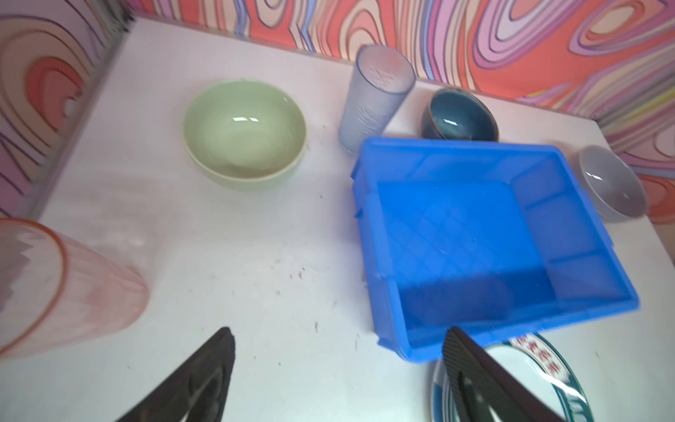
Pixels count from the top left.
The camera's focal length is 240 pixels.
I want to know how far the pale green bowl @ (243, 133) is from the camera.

Its depth is about 37.7 cm.

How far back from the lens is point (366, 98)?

I'd estimate 31.1 cm.

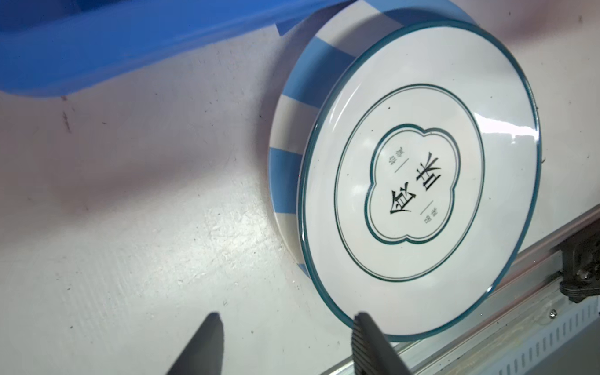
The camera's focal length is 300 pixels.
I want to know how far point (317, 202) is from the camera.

Its depth is about 17.2 cm.

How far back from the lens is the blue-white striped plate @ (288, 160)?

I'd estimate 17.4 cm.

